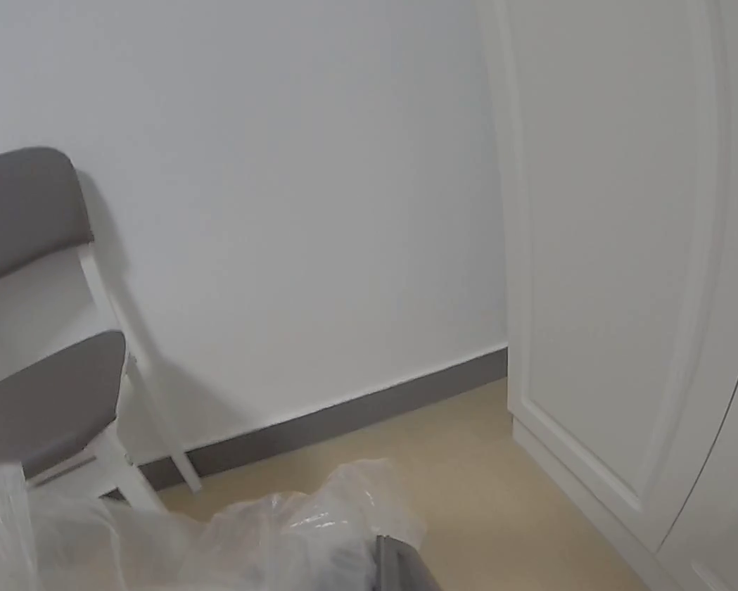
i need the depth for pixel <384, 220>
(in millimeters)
around 741 mm
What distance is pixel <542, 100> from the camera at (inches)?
around 16.4 in
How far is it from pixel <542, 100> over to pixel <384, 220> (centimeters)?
around 38.6 cm
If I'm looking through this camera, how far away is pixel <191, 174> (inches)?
around 24.1 in
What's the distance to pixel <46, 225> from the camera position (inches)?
around 19.2 in
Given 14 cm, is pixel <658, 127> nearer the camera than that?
no
